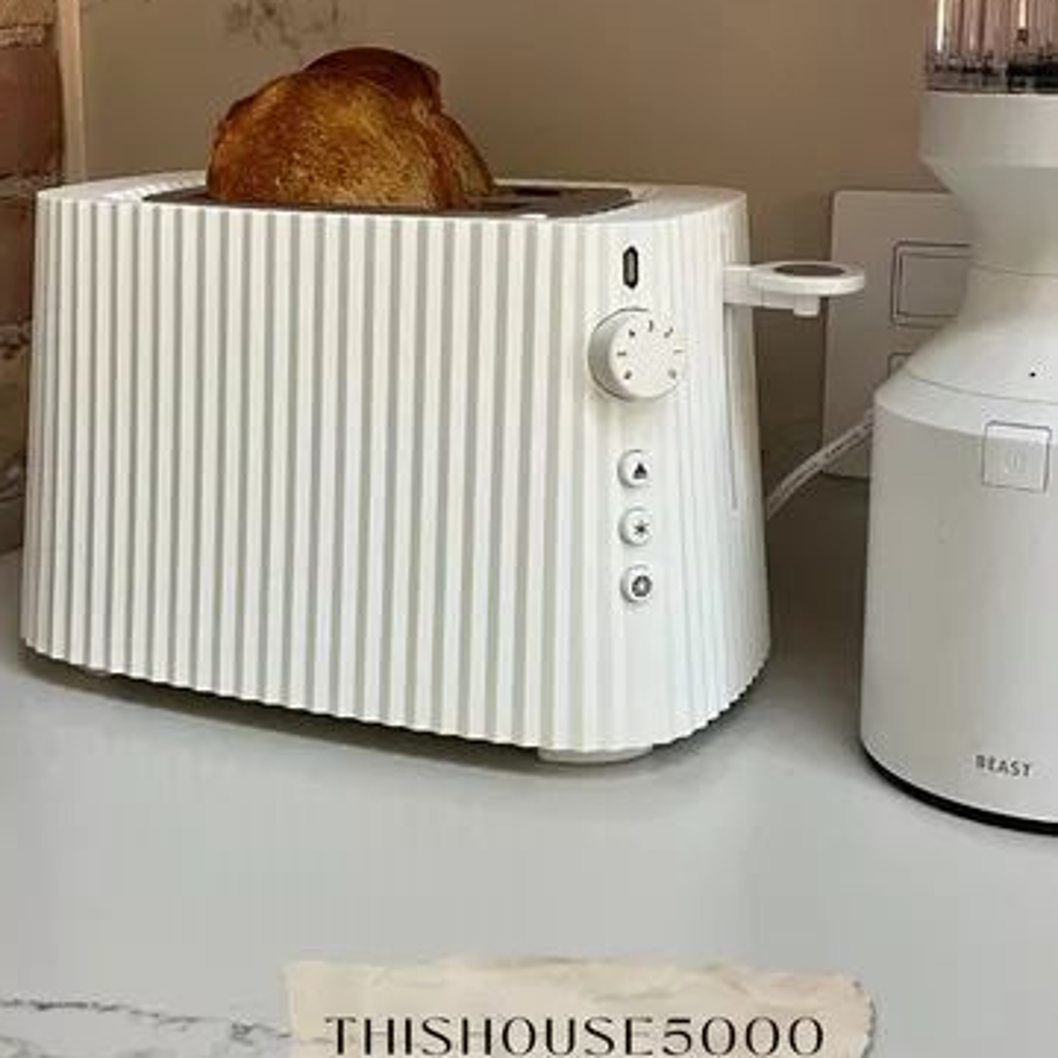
Input: Tell me whether the surface at column 659, row 936 is closer to the camera than the surface at column 639, row 116. Reply YES or NO.
Output: YES
Input: Which is at less depth: the white toaster or the surface at column 618, row 1030?
Output: surface at column 618, row 1030
Input: distance the white toaster at column 407, row 454 and the surface at column 639, row 116
I need it in cm. A rough figure will do. Just the number.
Output: 29
Input: More than 300 centimetres between the camera and the surface at column 345, row 254? Reply YES or NO.
Output: NO
